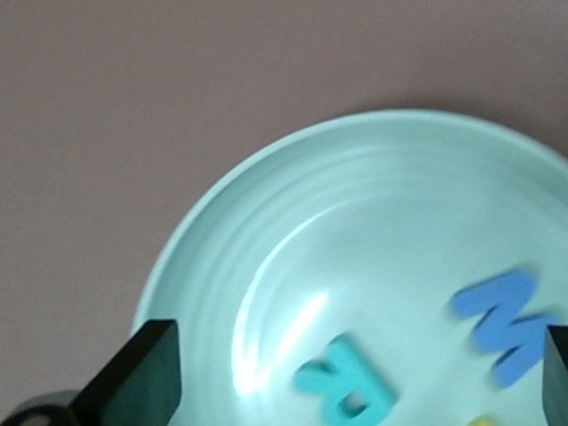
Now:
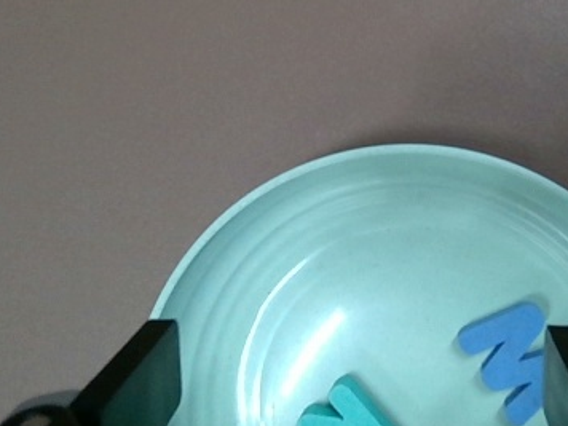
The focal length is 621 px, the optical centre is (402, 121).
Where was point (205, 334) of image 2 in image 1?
[204, 290]
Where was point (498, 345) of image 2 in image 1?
[490, 309]
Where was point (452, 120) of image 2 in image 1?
[454, 92]
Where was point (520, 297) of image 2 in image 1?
[514, 265]
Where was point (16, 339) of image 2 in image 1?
[16, 291]
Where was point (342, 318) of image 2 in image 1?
[340, 279]
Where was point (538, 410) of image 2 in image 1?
[527, 373]
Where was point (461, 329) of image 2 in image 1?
[456, 293]
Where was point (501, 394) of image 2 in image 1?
[491, 357]
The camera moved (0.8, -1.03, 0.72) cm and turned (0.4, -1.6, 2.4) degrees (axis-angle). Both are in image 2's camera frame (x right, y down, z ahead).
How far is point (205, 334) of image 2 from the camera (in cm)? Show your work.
In image 1: (204, 290)
Lens distortion: small
Without the rotation = (204, 290) rotated by (-0.4, 1.6, -2.4) degrees = (230, 301)
Parallax in y = 301 - 334 = -33 px
Pixels from centre = 301 - 121 = 180 px
Depth = (focal length * move down - pixels from centre * move ahead) / parallax = (621 * (-1.03) - 180 * 0.72) / (-33) = (-639.63 - 129.6) / (-33) = -769.23 / (-33) = 23.3 cm
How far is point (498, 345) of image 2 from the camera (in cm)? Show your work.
In image 1: (490, 309)
Lens distortion: small
Without the rotation = (490, 309) rotated by (-0.4, 1.6, -2.4) degrees = (516, 310)
Parallax in y = 310 - 345 = -35 px
Pixels from centre = 310 - 121 = 189 px
Depth = (focal length * move down - pixels from centre * move ahead) / parallax = (621 * (-1.03) - 189 * 0.72) / (-35) = (-639.63 - 136.08) / (-35) = -775.71 / (-35) = 22.2 cm
